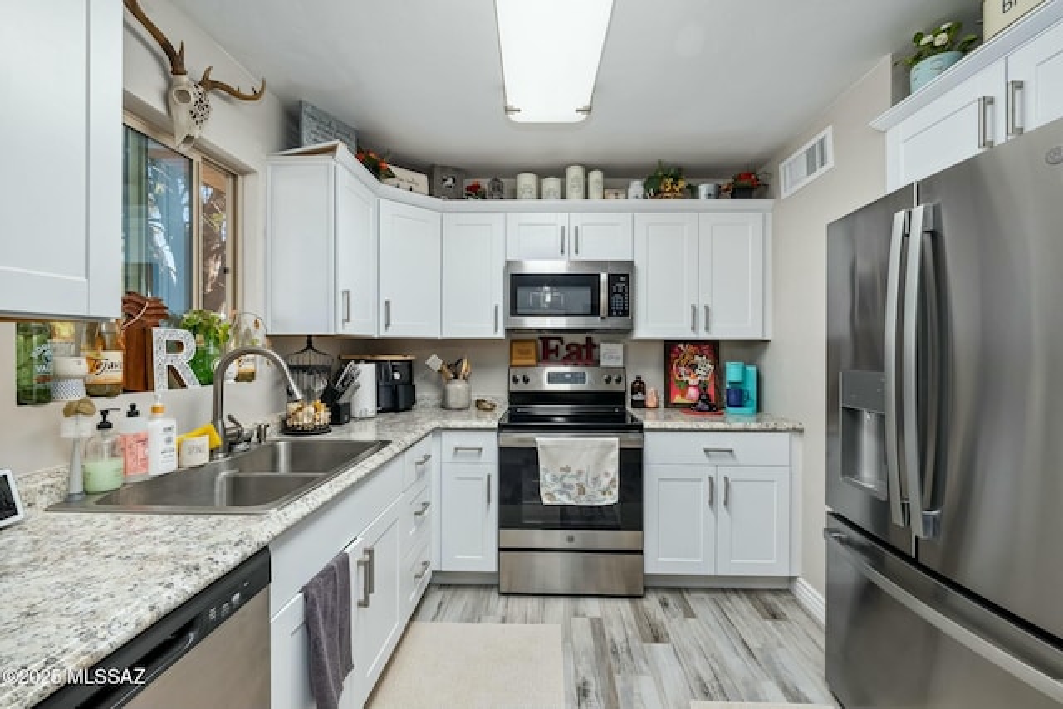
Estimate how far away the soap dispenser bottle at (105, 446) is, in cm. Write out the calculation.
Edges: (100, 409), (103, 492)
Real size ≈ 21.9 cm
Size in pixels = √((103 - 100)² + (492 - 409)²) = 83 px
Focal length ≈ 490 px
Depth = focal length × real size / size in pixels = 490 × 21.9 / 83 = 129.3 cm
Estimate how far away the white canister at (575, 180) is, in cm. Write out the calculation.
Edges: (575, 164), (575, 200)
Real size ≈ 21.3 cm
Size in pixels = 200 - 164 = 36 px
Depth = focal length × real size / size in pixels = 490 × 21.3 / 36 = 289.9 cm
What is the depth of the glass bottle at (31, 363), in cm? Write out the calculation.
Edges: (33, 321), (33, 405)
Real size ≈ 20.7 cm
Size in pixels = 405 - 321 = 84 px
Depth = focal length × real size / size in pixels = 490 × 20.7 / 84 = 120.8 cm
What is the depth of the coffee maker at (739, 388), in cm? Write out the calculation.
Edges: (741, 361), (741, 415)
Real size ≈ 32.5 cm
Size in pixels = 415 - 361 = 54 px
Depth = focal length × real size / size in pixels = 490 × 32.5 / 54 = 294.9 cm
